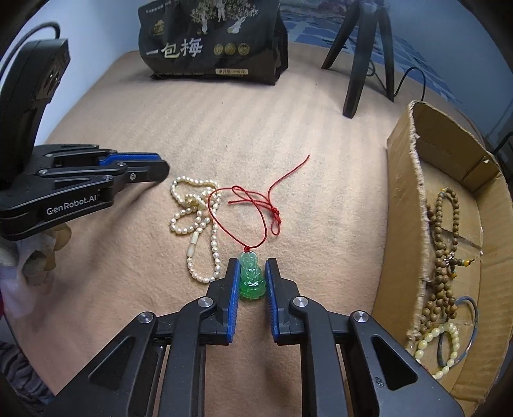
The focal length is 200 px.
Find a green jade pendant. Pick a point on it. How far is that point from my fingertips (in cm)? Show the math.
Where the fingertips would meet: at (254, 267), depth ≈ 12.9 cm
Green jade pendant: at (252, 285), depth ≈ 11.7 cm
Forward = object depth - fingertip depth = 11.7 - 12.9 = -1.2 cm
Right of the fingertips ≈ -0.1 cm
Down from the fingertips ≈ 0.8 cm
Distance = √(forward² + right² + down²) = √((-1.2)² + (-0.1)² + 0.8²) = 1.4 cm
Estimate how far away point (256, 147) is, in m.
0.17
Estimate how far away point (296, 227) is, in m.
0.14
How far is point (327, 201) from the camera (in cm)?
14.2
